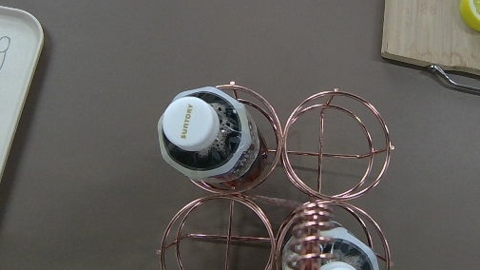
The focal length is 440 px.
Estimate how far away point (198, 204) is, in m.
0.455
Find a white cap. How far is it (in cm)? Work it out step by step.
Pixel: (191, 122)
Opposite edges: (163, 124), (219, 124)
Apparent size = 219 − 163 = 56 px
True size ≈ 3.6 cm
Distance from the camera = focal length × true size / apparent size = 440 × 3.6 / 56 = 28.3 cm
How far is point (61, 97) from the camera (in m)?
0.463
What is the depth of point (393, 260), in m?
0.477
